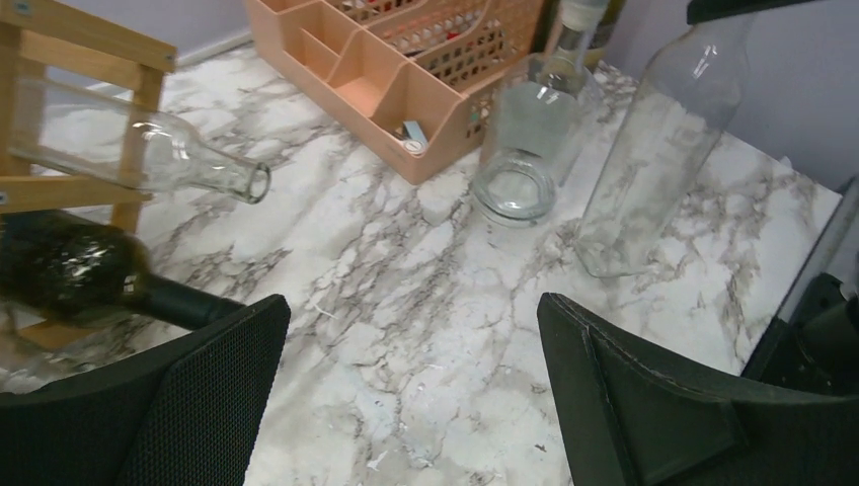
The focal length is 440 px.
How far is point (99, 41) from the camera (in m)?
0.274
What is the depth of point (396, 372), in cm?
37.1
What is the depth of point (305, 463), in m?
0.325
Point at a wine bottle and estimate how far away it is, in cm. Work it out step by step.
Position in the image: (76, 273)
Opposite edges: (103, 322), (130, 235)
Span in pixels = √((130 - 103)² + (322 - 235)²) = 91 px
Actual span ≈ 6.2 cm
Depth = focal length × actual span / span in pixels = 440 × 6.2 / 91 = 30.0 cm
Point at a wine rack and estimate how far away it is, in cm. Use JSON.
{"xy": [55, 35], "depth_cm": 25.0}
